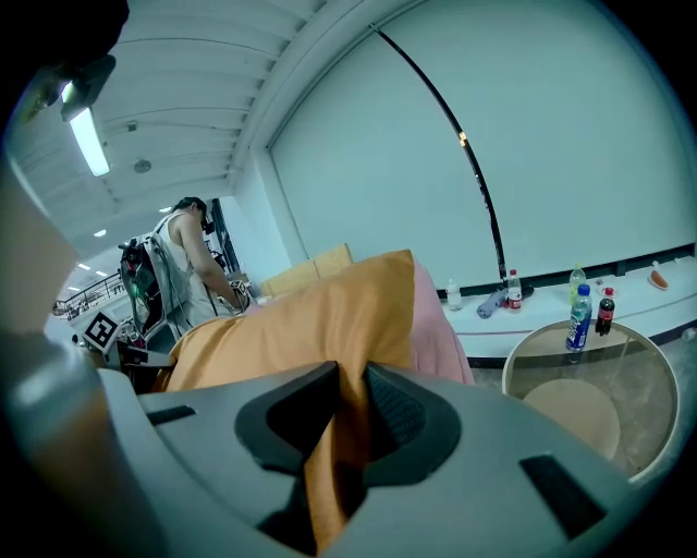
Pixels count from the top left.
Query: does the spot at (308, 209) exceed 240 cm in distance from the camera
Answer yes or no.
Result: no
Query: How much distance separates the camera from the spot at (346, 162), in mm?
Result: around 1143 mm
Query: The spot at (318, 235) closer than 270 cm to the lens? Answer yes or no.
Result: yes
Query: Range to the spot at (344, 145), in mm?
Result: around 1088 mm
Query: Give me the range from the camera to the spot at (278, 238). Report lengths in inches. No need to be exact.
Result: around 69 in
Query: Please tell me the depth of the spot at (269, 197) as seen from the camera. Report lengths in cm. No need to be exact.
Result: around 167 cm
